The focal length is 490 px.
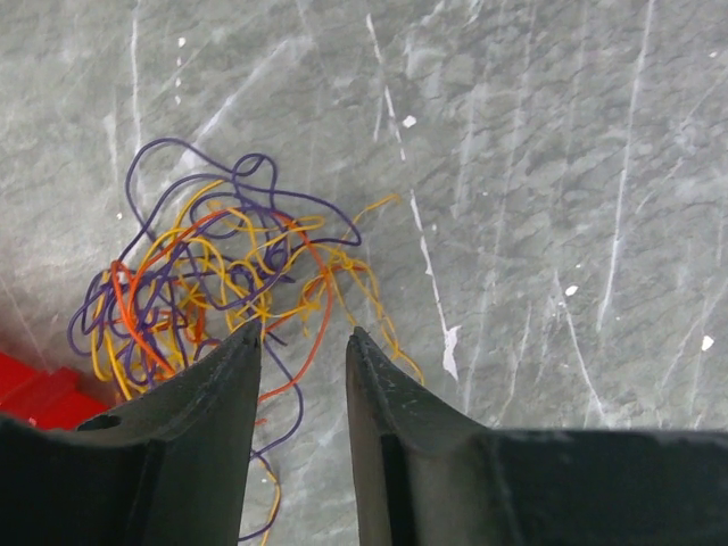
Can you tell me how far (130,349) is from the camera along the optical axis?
0.816 feet

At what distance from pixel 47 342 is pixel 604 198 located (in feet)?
1.08

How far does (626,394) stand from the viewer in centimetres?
32.6

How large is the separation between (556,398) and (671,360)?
0.276ft

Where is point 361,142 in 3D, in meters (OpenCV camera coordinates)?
(-0.002, -0.072, 0.273)

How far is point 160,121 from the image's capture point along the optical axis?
246 millimetres

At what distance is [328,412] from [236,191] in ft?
0.44

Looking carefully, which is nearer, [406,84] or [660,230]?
[406,84]

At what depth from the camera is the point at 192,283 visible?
0.26 m

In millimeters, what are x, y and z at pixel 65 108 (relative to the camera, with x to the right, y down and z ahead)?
(-151, -83, 235)

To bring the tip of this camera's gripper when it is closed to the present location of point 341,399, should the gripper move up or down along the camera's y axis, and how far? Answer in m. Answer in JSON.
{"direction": "down", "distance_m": 0.054}

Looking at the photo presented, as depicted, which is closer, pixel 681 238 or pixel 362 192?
pixel 362 192

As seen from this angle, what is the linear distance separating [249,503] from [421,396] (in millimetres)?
224

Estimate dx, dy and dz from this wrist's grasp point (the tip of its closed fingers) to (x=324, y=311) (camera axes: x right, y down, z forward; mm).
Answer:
(-4, 3, 127)

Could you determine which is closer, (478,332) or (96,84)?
(96,84)

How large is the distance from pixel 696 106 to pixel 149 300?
34.9cm

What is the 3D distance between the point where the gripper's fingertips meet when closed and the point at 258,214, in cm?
13.0

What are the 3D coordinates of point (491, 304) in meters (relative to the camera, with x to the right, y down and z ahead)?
(0.075, 0.019, 0.299)

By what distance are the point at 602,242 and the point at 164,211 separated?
0.26 meters

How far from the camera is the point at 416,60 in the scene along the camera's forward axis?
0.909ft

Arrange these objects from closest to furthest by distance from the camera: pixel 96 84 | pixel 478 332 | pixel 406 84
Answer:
pixel 96 84 → pixel 406 84 → pixel 478 332

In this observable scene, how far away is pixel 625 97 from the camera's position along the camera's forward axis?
310mm

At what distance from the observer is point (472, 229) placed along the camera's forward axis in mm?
292

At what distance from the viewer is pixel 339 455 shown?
283mm

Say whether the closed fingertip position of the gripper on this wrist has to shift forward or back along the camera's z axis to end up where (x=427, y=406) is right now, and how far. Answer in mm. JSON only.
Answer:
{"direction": "back", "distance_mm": 61}

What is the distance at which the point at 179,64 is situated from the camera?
24.6cm

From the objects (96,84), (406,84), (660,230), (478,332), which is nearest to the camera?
(96,84)
